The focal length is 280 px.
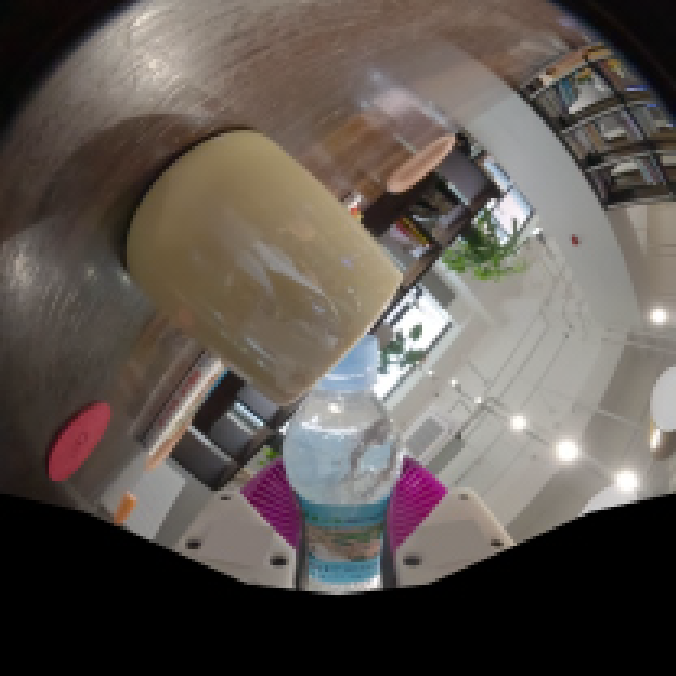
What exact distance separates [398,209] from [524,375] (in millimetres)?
4128

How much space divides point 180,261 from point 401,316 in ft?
22.364

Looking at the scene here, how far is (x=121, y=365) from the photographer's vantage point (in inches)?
6.06

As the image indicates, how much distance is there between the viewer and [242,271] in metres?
0.080

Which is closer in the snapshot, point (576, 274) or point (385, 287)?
point (385, 287)

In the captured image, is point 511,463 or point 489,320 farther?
point 489,320

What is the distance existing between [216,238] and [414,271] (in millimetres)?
1813

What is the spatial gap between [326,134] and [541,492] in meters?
3.587

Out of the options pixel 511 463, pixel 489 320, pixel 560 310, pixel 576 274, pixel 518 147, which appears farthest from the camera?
pixel 489 320

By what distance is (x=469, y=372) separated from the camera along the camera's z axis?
18.782 feet

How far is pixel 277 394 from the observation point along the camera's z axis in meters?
0.100

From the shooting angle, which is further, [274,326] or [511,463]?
[511,463]

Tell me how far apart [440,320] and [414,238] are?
5458 millimetres

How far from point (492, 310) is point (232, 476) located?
615.0 cm

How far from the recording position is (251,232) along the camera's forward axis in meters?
0.079

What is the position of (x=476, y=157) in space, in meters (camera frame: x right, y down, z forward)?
(1.662, -2.171, 2.595)

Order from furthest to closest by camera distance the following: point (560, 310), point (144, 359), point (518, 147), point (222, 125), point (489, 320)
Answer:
point (489, 320) > point (560, 310) > point (518, 147) > point (144, 359) > point (222, 125)

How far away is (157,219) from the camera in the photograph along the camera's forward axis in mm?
75

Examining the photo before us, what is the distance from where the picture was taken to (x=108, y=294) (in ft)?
0.309

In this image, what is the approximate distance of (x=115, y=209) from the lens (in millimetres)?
64

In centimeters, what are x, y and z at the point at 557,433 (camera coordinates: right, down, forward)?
(286.0, 125.5, 268.9)

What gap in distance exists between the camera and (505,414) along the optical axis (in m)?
3.956

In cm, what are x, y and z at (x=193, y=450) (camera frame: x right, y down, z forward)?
(-113.9, 88.3, 190.4)
